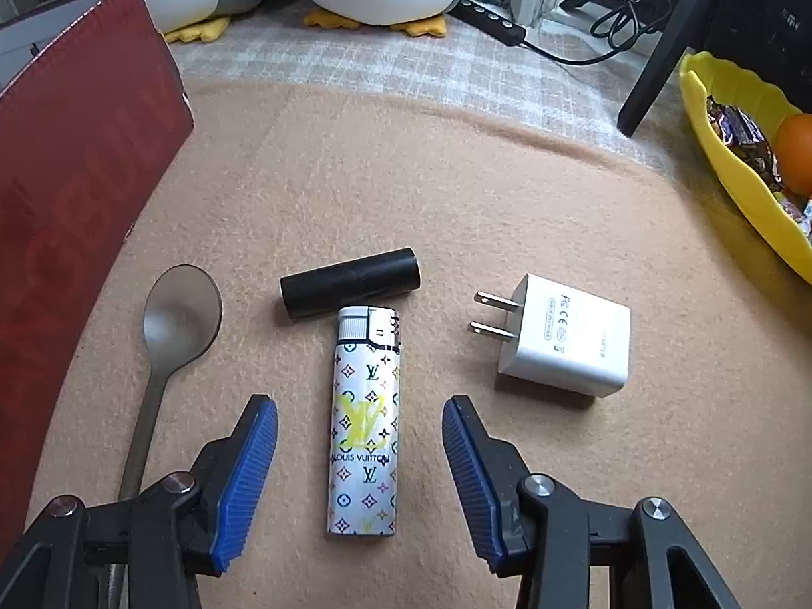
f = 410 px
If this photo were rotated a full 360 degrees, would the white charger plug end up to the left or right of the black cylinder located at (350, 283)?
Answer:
right
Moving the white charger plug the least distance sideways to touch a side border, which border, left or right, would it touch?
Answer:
right
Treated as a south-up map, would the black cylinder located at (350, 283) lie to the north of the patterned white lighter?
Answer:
no
